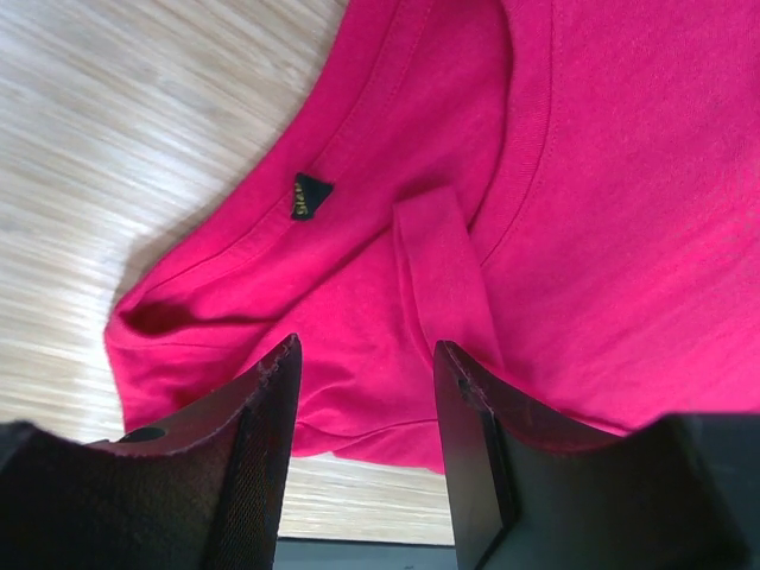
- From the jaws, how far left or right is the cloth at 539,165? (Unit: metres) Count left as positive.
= -0.062
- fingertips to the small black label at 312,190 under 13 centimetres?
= Yes
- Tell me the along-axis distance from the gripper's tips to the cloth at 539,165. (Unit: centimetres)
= 6.2
